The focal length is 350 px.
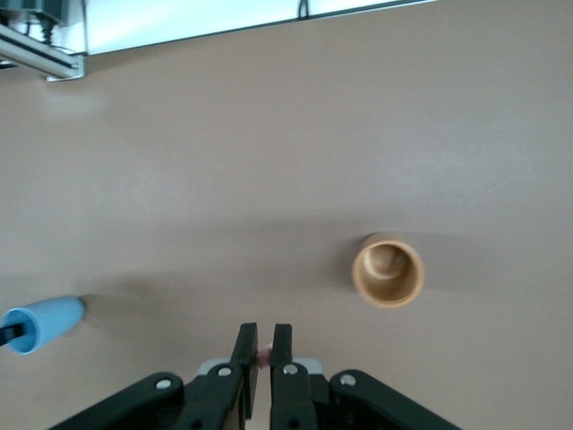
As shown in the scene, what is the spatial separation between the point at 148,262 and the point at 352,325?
38.3cm

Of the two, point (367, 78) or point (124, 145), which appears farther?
point (124, 145)

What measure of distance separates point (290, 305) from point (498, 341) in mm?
315

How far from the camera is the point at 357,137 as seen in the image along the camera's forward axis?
1.749 ft

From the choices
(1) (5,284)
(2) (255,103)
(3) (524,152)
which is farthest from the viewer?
(1) (5,284)

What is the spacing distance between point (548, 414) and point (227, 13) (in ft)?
2.563

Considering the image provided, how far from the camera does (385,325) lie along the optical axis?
1.775 feet

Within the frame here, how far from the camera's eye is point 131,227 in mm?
645

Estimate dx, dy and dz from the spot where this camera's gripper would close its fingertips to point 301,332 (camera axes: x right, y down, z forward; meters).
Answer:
(0.032, 0.134, 0.412)

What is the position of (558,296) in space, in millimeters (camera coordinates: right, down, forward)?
(377, 113, 480)

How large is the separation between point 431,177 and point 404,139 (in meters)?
0.070

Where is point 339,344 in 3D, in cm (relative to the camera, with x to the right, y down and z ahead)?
(8.3, 20.8, 56.1)

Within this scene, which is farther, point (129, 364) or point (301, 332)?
point (129, 364)

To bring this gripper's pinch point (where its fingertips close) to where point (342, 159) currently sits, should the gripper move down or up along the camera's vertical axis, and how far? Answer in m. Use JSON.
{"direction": "up", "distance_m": 0.148}

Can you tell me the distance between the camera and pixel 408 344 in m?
0.534

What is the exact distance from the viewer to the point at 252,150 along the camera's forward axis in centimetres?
57.6

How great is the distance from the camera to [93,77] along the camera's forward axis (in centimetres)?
64.4

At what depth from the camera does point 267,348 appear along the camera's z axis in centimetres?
15.8

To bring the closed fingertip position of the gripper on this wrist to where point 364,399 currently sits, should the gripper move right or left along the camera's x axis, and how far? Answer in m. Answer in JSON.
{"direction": "right", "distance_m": 0.033}

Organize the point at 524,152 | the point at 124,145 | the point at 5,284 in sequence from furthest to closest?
the point at 5,284 → the point at 124,145 → the point at 524,152

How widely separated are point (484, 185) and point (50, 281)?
81.5 cm

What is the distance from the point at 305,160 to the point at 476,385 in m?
0.428

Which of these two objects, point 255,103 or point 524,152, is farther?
point 255,103

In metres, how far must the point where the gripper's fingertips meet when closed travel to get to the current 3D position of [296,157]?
0.425

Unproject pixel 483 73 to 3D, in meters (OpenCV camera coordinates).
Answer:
(0.274, -0.202, 0.485)

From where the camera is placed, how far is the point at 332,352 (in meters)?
0.564

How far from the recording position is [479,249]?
501 millimetres
